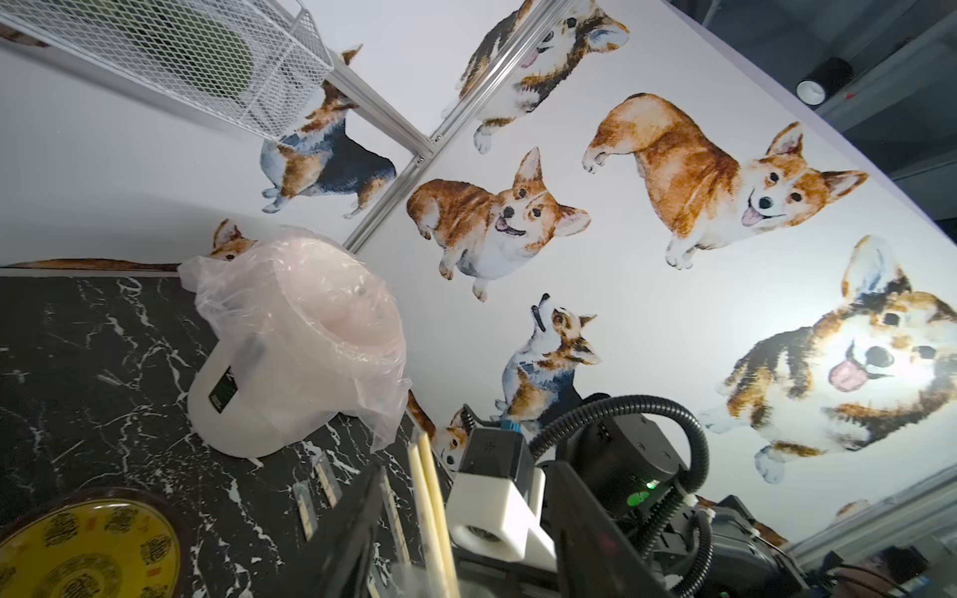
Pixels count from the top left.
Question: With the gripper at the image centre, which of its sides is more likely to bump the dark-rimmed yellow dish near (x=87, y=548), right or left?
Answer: left

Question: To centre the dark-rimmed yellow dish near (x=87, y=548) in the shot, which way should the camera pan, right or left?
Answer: left

